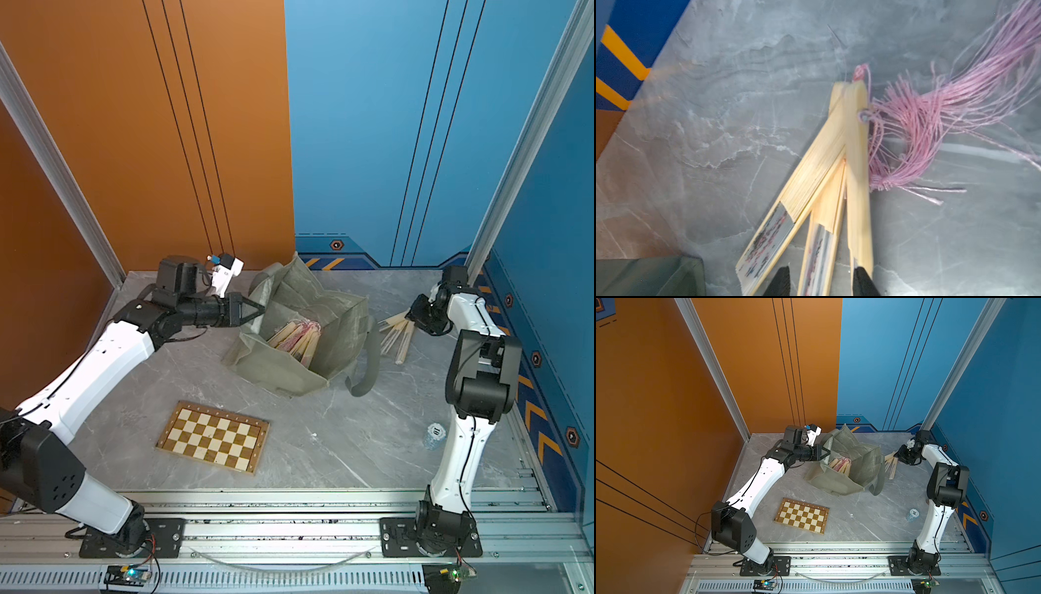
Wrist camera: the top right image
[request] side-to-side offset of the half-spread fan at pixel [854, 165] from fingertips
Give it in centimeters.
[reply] right by 2.1 cm
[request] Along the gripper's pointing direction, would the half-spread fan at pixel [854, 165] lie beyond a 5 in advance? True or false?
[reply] false
